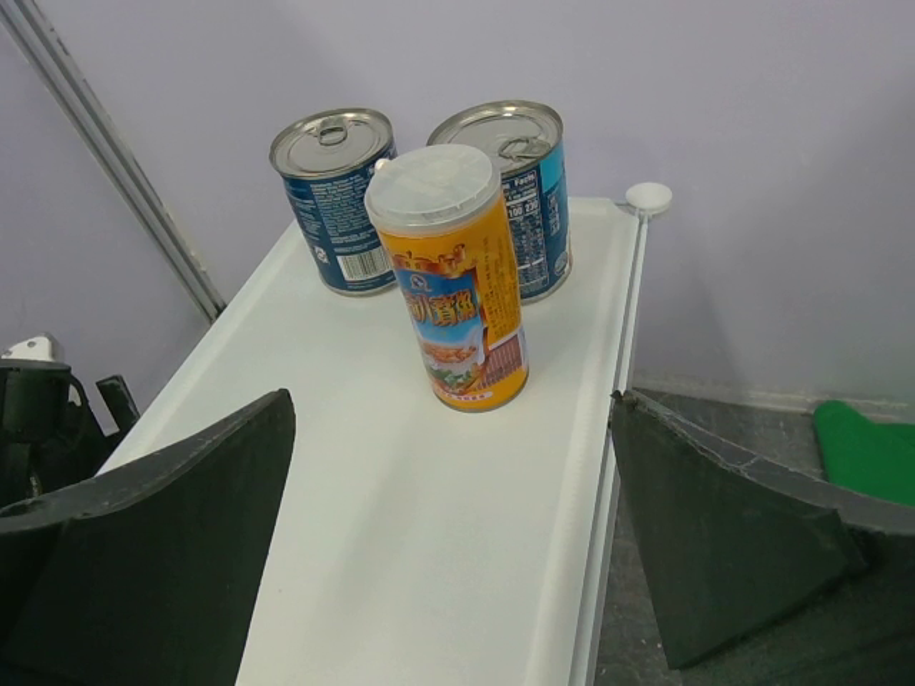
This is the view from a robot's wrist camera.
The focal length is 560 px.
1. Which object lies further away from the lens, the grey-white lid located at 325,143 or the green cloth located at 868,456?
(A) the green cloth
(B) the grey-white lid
(A) the green cloth
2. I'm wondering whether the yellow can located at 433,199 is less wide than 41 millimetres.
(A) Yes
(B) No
(B) No
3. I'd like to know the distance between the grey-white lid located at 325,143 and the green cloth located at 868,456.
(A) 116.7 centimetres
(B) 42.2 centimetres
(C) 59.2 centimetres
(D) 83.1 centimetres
(C) 59.2 centimetres
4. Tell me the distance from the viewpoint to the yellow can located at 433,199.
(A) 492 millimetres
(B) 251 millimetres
(B) 251 millimetres
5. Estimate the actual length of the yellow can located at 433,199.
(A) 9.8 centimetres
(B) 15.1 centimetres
(B) 15.1 centimetres
